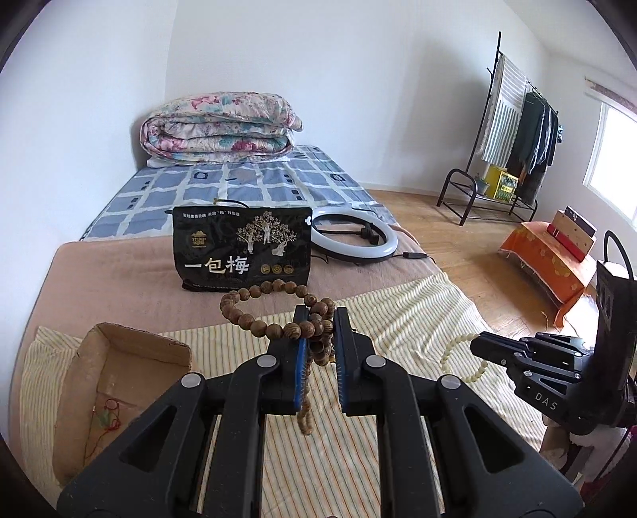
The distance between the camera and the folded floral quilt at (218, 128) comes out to 907 millimeters.
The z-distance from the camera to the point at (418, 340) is 380 millimeters.
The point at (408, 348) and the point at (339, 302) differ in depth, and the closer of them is the point at (408, 348).
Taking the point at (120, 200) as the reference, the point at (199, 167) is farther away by 293 millimeters.
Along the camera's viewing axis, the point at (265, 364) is 71 millimeters out.
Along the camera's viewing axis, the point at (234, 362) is 304 millimeters out.
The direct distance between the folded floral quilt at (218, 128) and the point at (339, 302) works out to 917 millimeters.
